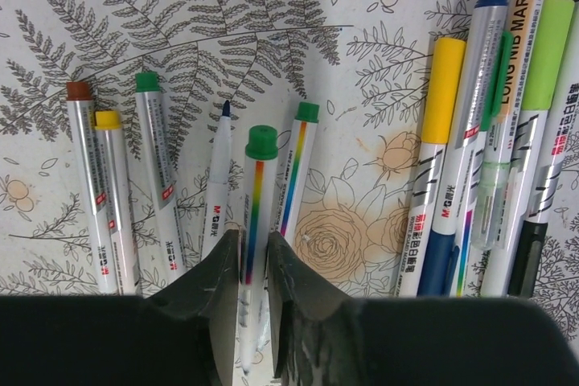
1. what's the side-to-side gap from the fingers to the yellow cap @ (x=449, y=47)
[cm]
Right: 7.8cm.
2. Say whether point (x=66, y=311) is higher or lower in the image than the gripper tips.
Lower.
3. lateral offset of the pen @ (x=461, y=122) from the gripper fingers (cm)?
Right: 8.5cm.
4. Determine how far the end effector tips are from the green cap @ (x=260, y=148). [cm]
4.5cm.
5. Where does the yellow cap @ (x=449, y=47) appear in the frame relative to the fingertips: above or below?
Above.
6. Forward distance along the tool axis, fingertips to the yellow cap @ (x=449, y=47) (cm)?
5.1cm.
